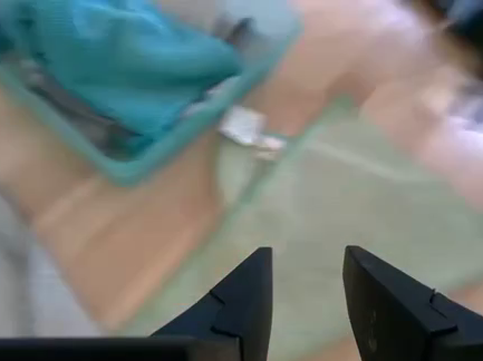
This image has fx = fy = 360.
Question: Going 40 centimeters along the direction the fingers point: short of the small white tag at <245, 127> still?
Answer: No

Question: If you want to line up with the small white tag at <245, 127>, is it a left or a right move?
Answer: Left

